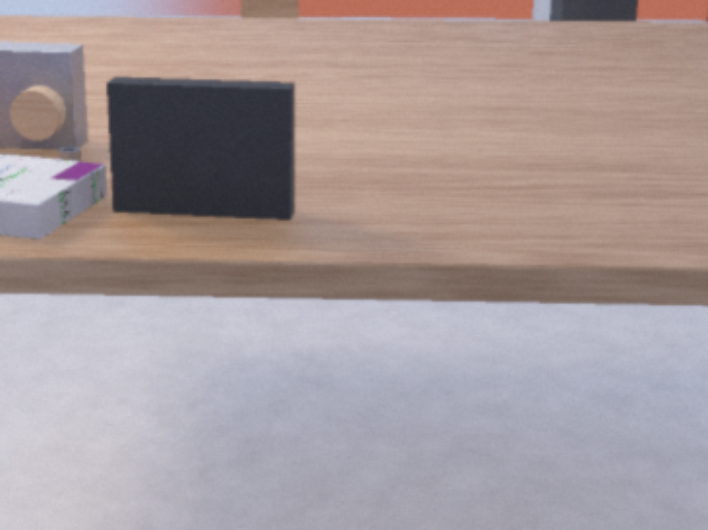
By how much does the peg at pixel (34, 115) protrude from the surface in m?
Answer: 0.02
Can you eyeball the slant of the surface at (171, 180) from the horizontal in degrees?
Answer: 90
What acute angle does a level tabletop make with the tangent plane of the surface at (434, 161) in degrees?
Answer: 0
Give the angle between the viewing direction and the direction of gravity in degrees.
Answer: 70
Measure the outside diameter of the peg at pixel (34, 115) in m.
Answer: 0.05
